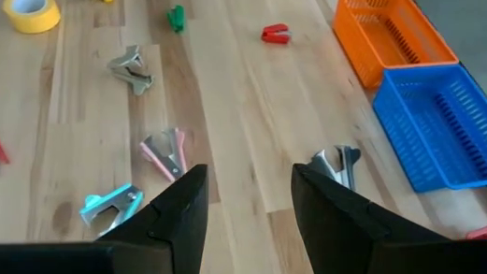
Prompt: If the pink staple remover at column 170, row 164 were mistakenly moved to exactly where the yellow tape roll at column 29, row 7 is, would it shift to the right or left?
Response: left

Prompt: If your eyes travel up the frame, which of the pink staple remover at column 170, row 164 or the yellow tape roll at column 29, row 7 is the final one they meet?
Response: the yellow tape roll

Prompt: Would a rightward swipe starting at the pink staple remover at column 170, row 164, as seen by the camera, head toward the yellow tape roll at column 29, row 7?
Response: no

